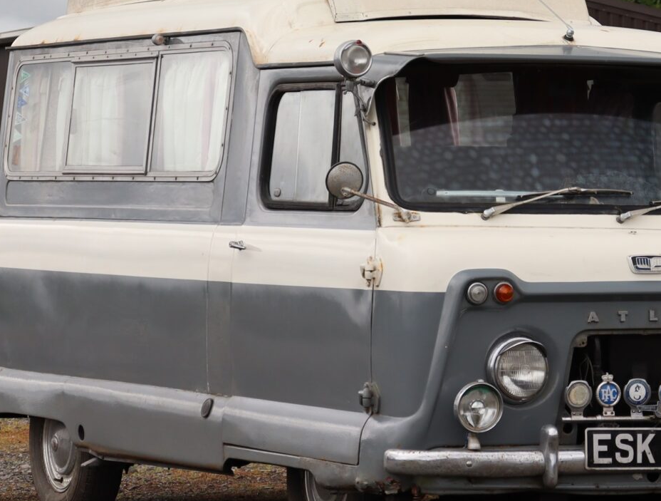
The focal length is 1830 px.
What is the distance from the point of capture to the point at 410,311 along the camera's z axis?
7458mm

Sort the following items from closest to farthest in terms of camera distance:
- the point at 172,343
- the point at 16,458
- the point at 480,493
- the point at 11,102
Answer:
the point at 480,493 < the point at 172,343 < the point at 11,102 < the point at 16,458

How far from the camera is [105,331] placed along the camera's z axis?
9.57 m

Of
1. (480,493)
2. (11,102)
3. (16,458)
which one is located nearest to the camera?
(480,493)

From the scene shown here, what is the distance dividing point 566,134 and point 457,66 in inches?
22.7

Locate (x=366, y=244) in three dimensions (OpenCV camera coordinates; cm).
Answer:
(15, -2, 771)

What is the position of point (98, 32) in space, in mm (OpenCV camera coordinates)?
(-1283, -1208, 10180)

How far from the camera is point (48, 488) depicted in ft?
34.1

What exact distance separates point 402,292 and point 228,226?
4.95ft

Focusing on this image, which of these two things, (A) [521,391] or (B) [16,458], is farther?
(B) [16,458]

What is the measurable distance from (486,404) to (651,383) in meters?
0.80

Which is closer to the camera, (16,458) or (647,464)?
(647,464)

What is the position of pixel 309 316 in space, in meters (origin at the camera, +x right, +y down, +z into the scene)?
(-0.09, 0.29, 8.05)

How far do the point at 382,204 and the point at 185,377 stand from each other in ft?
5.83

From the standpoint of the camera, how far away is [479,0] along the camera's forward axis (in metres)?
8.94

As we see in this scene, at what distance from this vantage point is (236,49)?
8.87m

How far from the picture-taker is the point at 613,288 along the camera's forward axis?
7.55 m

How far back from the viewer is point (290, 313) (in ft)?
26.8

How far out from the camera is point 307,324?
8.06 metres

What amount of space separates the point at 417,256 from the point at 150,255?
7.11ft

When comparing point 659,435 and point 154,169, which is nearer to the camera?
point 659,435

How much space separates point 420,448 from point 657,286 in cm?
121

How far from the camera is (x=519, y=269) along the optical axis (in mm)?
7456
